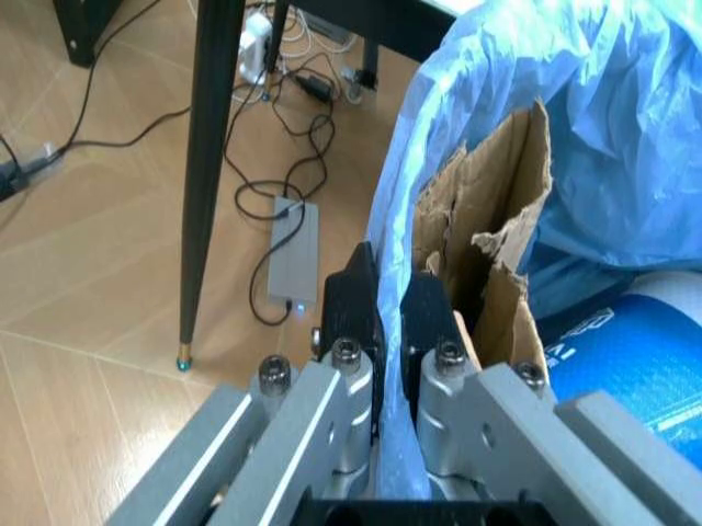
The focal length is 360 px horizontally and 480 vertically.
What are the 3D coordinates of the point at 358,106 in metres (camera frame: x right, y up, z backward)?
(0.039, 0.480, -1.415)

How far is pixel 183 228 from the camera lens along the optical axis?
55.9cm

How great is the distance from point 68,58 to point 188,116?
15.08 inches

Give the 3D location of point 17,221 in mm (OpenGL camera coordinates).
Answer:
(-813, 85, -867)

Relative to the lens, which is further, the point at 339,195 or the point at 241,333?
the point at 339,195

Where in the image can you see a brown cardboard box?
(483,219)

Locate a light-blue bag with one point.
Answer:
(570, 144)

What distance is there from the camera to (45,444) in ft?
2.328

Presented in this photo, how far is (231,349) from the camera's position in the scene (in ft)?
2.922

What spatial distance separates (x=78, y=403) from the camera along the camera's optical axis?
753mm

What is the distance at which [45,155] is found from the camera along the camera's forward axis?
0.954 m

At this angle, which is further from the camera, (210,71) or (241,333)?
(241,333)

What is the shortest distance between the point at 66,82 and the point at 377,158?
1.007 meters

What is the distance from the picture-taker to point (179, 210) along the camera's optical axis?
100.3cm

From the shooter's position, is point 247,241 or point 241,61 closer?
point 247,241

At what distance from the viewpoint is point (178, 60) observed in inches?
48.80

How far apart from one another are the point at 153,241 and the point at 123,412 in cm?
34.0

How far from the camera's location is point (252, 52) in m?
1.224

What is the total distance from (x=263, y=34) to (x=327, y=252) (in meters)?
0.614
